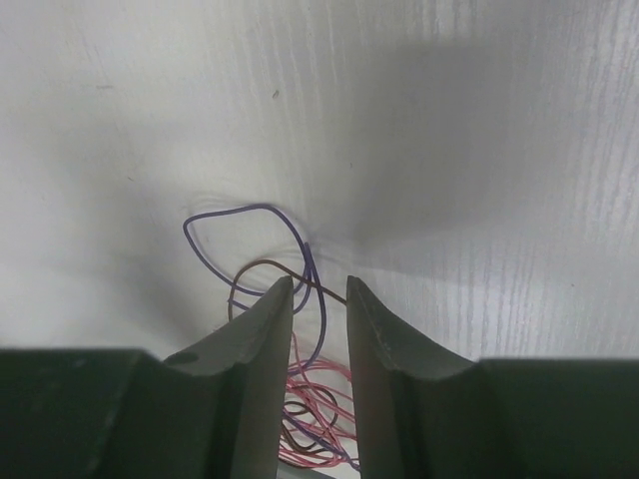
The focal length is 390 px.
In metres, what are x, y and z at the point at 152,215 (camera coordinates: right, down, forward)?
(-0.094, -0.013, 0.213)

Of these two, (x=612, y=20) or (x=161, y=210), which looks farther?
(x=161, y=210)

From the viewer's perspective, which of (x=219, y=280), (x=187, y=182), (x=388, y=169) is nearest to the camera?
(x=388, y=169)

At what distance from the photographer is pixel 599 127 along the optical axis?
4.56 inches

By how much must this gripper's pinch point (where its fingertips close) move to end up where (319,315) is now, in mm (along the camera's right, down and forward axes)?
(0, 22, 48)

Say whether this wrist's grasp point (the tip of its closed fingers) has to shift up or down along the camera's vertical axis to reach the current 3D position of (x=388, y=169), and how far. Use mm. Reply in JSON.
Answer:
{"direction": "up", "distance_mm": 44}

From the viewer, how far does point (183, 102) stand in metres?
0.170

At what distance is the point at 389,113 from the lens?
0.138 m

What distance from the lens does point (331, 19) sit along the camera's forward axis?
13.1cm

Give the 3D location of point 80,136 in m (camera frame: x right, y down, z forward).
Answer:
(-0.130, -0.054, 0.206)

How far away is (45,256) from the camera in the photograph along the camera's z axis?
284 millimetres

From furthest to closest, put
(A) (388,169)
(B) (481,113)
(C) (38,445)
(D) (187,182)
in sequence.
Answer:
(D) (187,182), (A) (388,169), (B) (481,113), (C) (38,445)

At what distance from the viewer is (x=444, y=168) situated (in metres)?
0.140

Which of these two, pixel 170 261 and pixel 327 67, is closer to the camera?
pixel 327 67

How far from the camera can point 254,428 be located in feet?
0.228

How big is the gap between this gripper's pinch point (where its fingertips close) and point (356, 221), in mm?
33

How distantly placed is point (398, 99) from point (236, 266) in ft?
0.392

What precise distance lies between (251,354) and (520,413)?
0.055 metres

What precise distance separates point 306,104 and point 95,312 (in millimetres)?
250

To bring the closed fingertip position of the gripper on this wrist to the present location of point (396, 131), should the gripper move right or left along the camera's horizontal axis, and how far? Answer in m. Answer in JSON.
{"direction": "right", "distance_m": 0.028}

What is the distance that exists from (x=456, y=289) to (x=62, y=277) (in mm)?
284

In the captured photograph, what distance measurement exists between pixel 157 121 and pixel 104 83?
0.032 m

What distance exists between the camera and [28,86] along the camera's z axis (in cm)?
20.3

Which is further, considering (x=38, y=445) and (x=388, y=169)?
(x=388, y=169)

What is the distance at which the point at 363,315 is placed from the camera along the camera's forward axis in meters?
0.103

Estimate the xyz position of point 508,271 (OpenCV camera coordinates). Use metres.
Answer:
(0.071, 0.013, 0.149)

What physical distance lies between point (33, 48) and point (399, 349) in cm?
22.5
